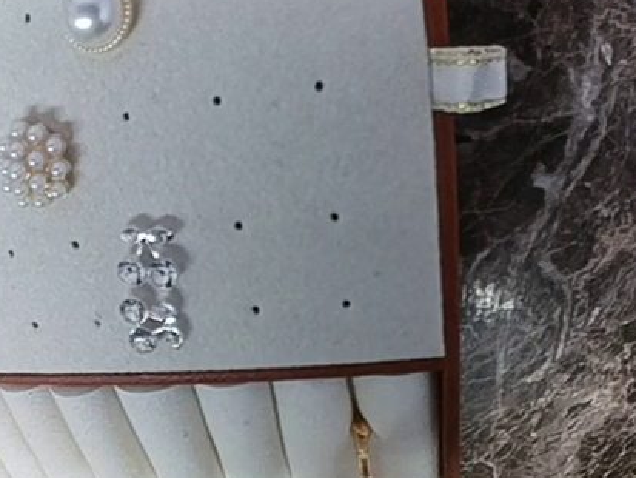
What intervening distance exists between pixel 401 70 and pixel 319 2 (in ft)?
0.047

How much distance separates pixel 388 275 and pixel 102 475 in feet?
0.254

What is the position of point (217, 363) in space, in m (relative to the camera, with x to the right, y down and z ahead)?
(-0.017, 0.021, 0.087)

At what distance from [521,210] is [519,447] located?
2.46 inches

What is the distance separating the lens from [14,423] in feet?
0.327

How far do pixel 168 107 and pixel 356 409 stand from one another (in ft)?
0.201

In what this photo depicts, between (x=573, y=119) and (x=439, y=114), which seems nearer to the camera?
(x=439, y=114)

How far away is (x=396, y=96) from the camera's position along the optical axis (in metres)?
0.069

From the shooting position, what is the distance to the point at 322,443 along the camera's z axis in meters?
0.095

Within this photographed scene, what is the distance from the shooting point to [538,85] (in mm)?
88

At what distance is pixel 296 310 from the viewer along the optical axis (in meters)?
0.082

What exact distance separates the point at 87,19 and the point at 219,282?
44mm

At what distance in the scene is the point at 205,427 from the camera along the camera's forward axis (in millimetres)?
96

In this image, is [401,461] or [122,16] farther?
[401,461]

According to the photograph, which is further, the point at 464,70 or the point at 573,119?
the point at 573,119

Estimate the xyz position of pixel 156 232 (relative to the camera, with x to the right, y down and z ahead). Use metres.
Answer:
(-0.025, -0.001, 0.078)

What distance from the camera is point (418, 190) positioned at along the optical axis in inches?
2.88

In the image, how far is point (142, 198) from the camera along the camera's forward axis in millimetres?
78

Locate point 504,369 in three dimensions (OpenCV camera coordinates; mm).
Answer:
(41, 29, 110)

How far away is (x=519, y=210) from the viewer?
3.82 inches
